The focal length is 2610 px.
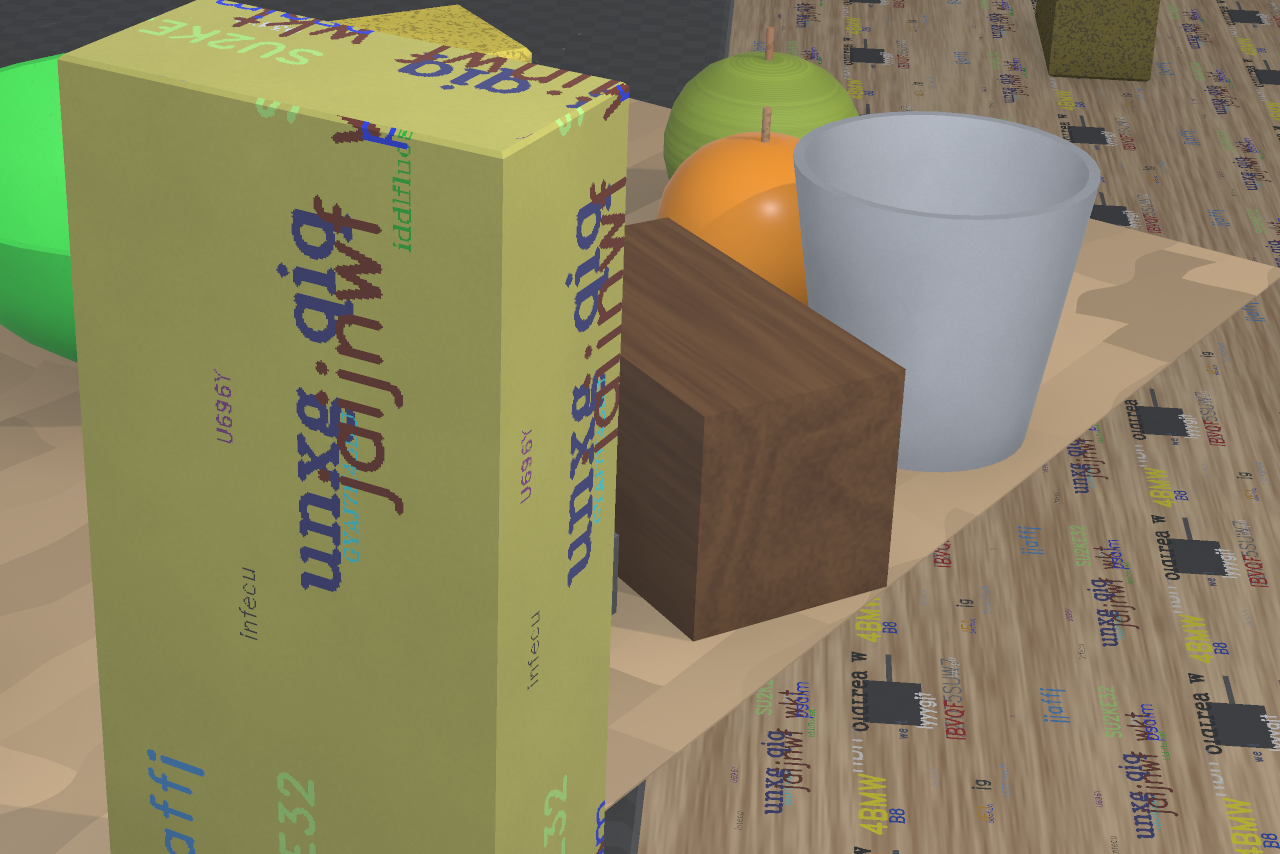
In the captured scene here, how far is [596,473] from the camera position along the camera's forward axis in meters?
0.447

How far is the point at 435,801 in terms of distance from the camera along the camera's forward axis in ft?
1.472

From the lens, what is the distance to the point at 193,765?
474mm

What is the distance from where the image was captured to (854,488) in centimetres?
61.8

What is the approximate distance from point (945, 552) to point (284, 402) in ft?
4.923

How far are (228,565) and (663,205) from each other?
32.9 cm

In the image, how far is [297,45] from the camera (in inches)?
17.06

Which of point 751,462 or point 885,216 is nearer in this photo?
point 751,462

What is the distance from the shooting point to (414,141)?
1.304 ft

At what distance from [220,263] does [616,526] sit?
0.222m

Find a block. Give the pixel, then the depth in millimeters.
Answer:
(745, 442), 594 millimeters

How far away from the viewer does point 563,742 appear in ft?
1.513

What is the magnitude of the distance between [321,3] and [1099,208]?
1593mm

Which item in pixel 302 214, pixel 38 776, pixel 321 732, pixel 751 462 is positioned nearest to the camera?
pixel 302 214

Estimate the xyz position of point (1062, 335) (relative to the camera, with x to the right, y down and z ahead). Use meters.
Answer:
(0.126, -0.027, 0.776)

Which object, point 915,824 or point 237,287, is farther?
point 915,824

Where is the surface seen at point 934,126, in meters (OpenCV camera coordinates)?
(0.081, -0.083, 0.718)

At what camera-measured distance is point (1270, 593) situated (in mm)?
1863
